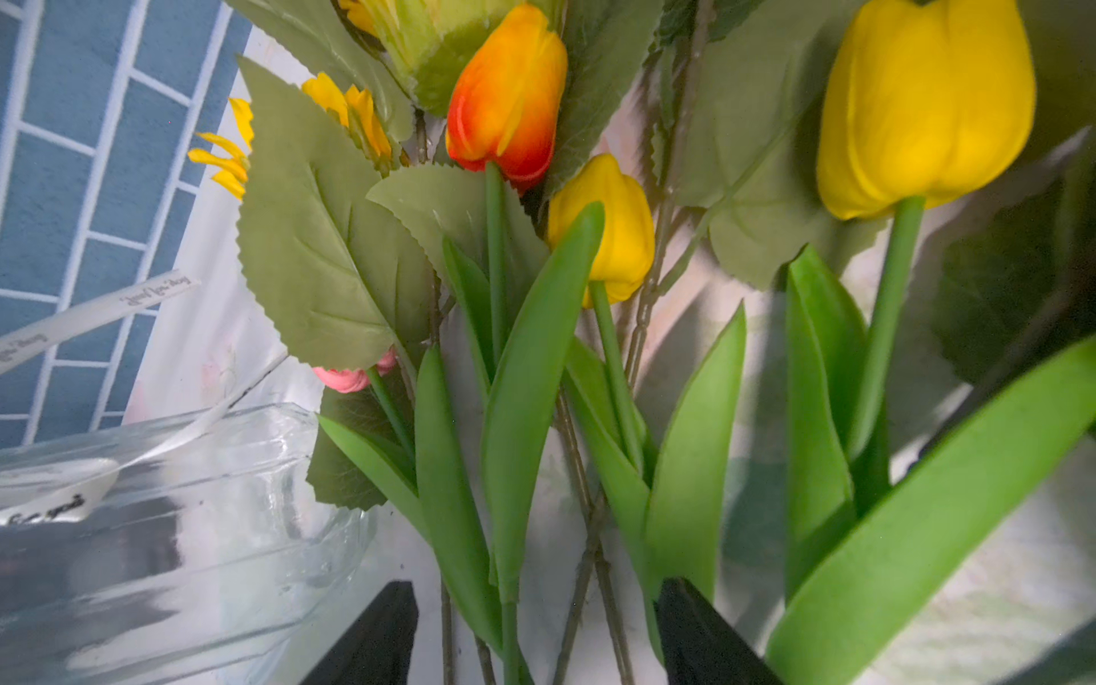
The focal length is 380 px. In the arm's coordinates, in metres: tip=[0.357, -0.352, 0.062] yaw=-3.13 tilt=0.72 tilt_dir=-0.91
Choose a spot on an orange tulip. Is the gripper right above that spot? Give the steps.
Orange tulip: at (508, 93)
Spot straight below the gripper: (597, 528)
Offset right in the picture: about -0.003 m
Offset up in the picture: about 0.116 m
Picture right, in the arm's axes = (cos(yaw), sin(yaw)) = (cos(-3.13), sin(-3.13)) = (-1.000, -0.012)
Picture up, in the arm's axes = (-sin(yaw), cos(yaw)) = (0.012, -1.000)
Move = offset right * picture right + offset up * picture up = -0.003 * (-1.000, -0.012) + 0.116 * (0.012, -1.000) = (0.004, -0.116) m
Target = tip + move = (0.357, -0.352) + (0.004, -0.116) = (0.361, -0.468) m
Length of the move = sqrt(0.004^2 + (-0.116)^2) = 0.116 m
Lined up (within 0.02 m)? 0.116 >= 0.02, so no
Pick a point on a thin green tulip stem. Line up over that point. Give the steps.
Thin green tulip stem: at (911, 208)
Spot straight below the gripper: (597, 528)
Offset right in the picture: about 0.081 m
Offset up in the picture: about 0.081 m
Picture right, in the arm's axes = (cos(yaw), sin(yaw)) = (cos(-3.13), sin(-3.13)) = (-1.000, -0.012)
Picture up, in the arm's axes = (-sin(yaw), cos(yaw)) = (0.012, -1.000)
Move = offset right * picture right + offset up * picture up = 0.081 * (-1.000, -0.012) + 0.081 * (0.012, -1.000) = (-0.080, -0.082) m
Target = tip + move = (0.357, -0.352) + (-0.080, -0.082) = (0.277, -0.434) m
Length of the move = sqrt((-0.080)^2 + (-0.082)^2) = 0.115 m
Lined up before moving (within 0.02 m)? 0.115 >= 0.02, so no
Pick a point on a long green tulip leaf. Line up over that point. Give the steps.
Long green tulip leaf: at (888, 567)
Spot straight below the gripper: (597, 528)
Offset right in the picture: about 0.073 m
Offset up in the picture: about 0.008 m (measured parallel to the ground, though from here the point appears below the landing spot)
Picture right, in the arm's axes = (cos(yaw), sin(yaw)) = (cos(-3.13), sin(-3.13)) = (-1.000, -0.012)
Picture up, in the arm's axes = (-sin(yaw), cos(yaw)) = (0.012, -1.000)
Move = offset right * picture right + offset up * picture up = 0.073 * (-1.000, -0.012) + 0.008 * (0.012, -1.000) = (-0.073, -0.009) m
Target = tip + move = (0.357, -0.352) + (-0.073, -0.009) = (0.284, -0.361) m
Length of the move = sqrt((-0.073)^2 + (-0.009)^2) = 0.074 m
Lined up before moving (within 0.02 m)? 0.074 >= 0.02, so no
